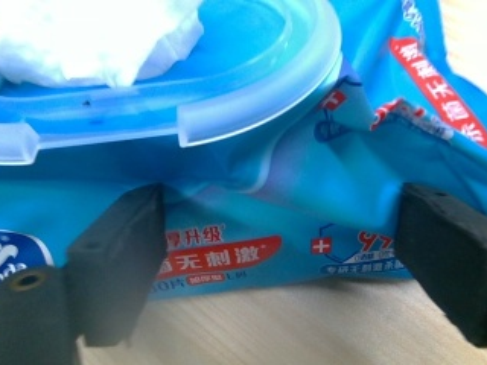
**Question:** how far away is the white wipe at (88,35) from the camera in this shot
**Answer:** 8.4cm.

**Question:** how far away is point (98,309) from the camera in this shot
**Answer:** 6.5cm.

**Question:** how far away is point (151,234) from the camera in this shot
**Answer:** 7.9cm.

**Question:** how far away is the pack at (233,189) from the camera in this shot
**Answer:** 9.1cm.

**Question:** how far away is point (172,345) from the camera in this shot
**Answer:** 12.7cm.

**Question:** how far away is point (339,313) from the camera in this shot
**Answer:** 12.7cm.

